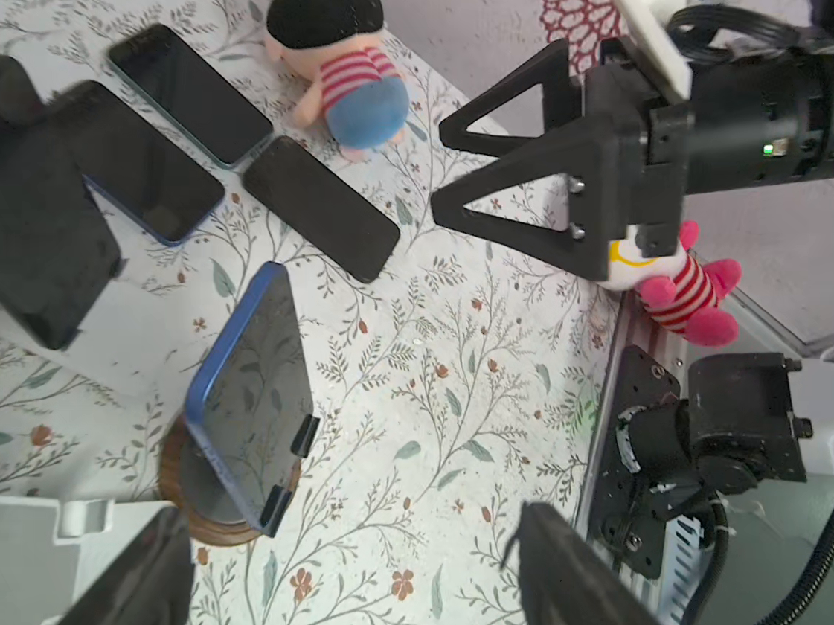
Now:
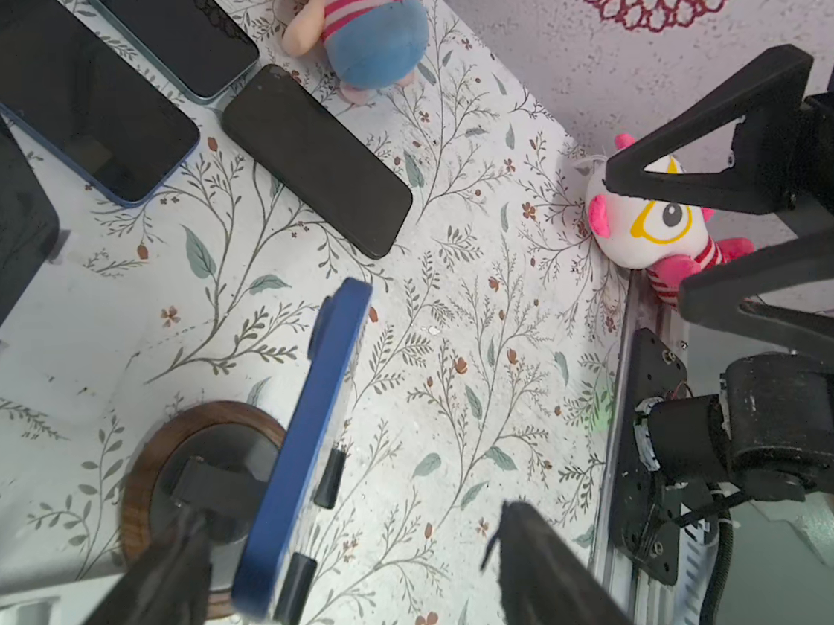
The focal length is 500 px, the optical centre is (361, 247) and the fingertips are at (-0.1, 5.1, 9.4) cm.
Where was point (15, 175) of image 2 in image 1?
[96, 228]
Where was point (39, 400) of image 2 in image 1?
[106, 378]
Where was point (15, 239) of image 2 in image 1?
[94, 272]
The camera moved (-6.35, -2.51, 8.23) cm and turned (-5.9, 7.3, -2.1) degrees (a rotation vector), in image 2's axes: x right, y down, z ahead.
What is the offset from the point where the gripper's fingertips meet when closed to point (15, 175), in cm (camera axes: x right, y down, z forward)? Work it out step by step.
Match in image 1: (96, 228)
Lens distortion: small, but non-square pixels can throw off triangulation
Depth by eye ≈ 18.8 cm
Right of the camera ≈ -12.9 cm
Down from the camera ≈ -2.5 cm
Offset = (right, down, depth) - fingertips = (-12.9, -2.5, 18.8) - (-0.1, 5.1, 9.4) = (-12.8, -7.6, 9.4) cm
Between the fingers? no
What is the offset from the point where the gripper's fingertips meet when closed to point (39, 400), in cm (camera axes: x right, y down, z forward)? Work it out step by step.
Match in image 1: (106, 378)
Lens distortion: small
Without the rotation = (106, 378) rotated by (5.9, -7.3, 2.1) degrees = (22, 321)
Shift in y = 321 - 400 = -79 px
Pixels from centre = 321 - 247 = 74 px
Depth = (focal length · move down - pixels from centre · move ahead) / shift = (500 · (-2.51) - 74 · 8.23) / (-79) = (-1255 - 609.02) / (-79) = -1864.02 / (-79) = 23.6 cm
Right of the camera ≈ -15.1 cm
Down from the camera ≈ 6.8 cm
Offset = (right, down, depth) - fingertips = (-15.1, 6.8, 23.6) - (-0.1, 5.1, 9.4) = (-15.0, 1.7, 14.2) cm
Between the fingers? no
